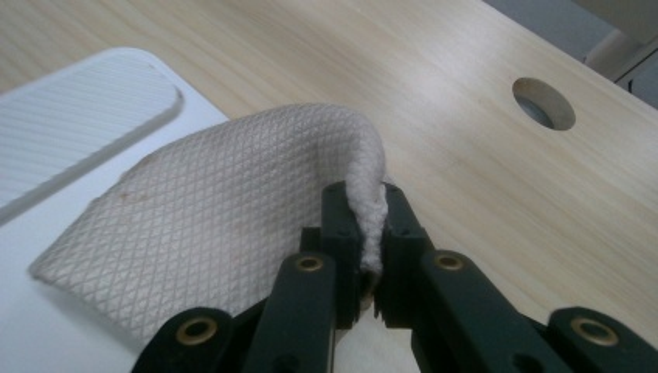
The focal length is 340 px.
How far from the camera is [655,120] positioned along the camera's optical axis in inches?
10.47

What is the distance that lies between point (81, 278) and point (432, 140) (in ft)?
0.558

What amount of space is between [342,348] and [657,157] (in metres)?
0.269

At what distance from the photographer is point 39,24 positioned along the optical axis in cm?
16.7

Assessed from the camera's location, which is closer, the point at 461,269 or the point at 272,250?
the point at 461,269

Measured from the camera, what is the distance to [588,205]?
0.199 metres

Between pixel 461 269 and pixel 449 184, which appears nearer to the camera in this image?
pixel 461 269

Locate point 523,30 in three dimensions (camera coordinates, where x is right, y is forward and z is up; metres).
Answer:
(0.167, 0.286, 0.133)

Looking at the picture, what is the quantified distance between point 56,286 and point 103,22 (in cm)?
15.1

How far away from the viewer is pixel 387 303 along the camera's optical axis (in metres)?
0.079

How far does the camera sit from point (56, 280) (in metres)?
0.088

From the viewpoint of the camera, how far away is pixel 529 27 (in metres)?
1.682

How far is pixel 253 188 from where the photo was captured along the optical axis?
0.378ft

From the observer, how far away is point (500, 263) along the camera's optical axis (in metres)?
0.163

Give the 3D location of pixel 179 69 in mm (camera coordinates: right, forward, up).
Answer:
(-77, 174, 61)

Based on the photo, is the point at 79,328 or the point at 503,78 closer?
the point at 79,328

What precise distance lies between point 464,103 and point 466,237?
96 millimetres
